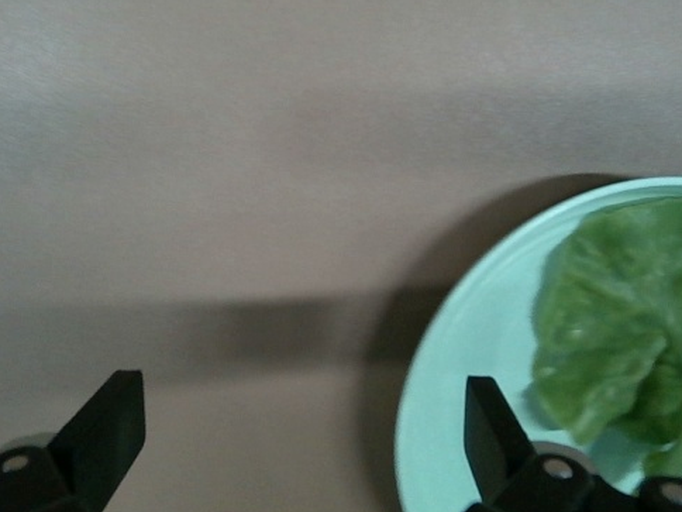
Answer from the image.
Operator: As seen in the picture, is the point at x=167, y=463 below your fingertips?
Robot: Yes.
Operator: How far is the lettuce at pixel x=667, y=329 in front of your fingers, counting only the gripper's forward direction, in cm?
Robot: Approximately 4.3cm.
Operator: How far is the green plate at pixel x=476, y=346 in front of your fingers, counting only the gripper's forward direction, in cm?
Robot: Approximately 4.5cm.
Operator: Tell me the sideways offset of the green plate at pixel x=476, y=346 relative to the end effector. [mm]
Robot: 63mm to the right.
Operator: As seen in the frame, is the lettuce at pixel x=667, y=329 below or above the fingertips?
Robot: Above.
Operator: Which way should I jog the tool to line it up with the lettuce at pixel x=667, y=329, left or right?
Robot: Right.
